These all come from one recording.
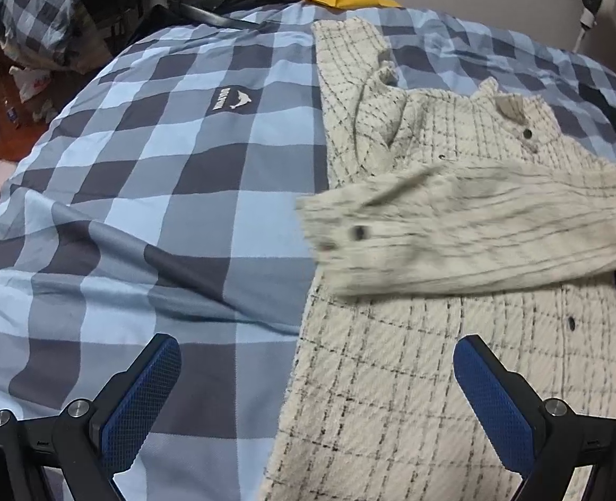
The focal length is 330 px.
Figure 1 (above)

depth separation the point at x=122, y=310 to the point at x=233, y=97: 178 mm
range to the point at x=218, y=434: 209 mm
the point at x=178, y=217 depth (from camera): 317 mm
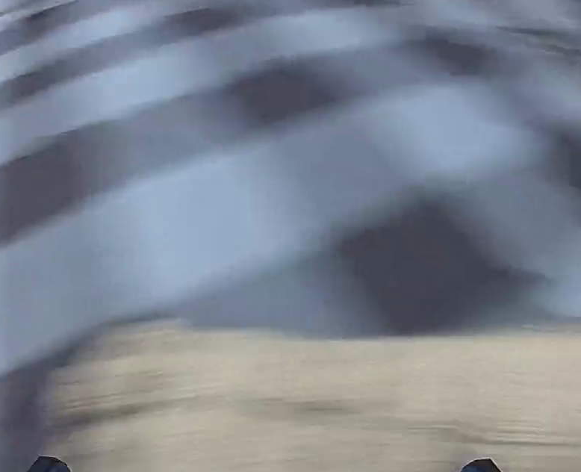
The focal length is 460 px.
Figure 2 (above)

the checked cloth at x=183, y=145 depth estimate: 247 mm
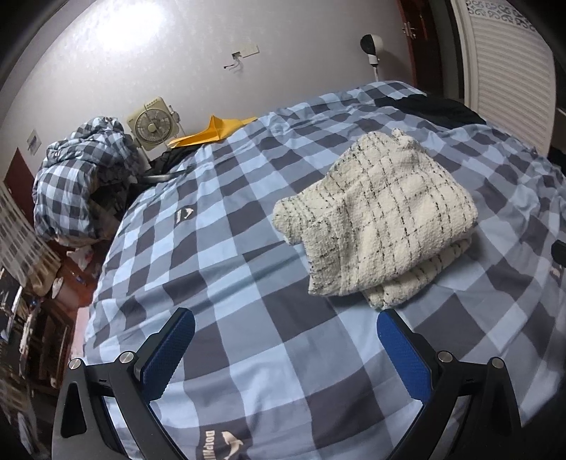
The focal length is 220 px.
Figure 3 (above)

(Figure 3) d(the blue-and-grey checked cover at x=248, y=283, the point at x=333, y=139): 476 mm
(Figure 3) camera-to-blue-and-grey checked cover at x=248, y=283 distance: 327 mm
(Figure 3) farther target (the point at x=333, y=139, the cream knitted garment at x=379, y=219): The point at x=333, y=139
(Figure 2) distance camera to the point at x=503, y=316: 169 mm
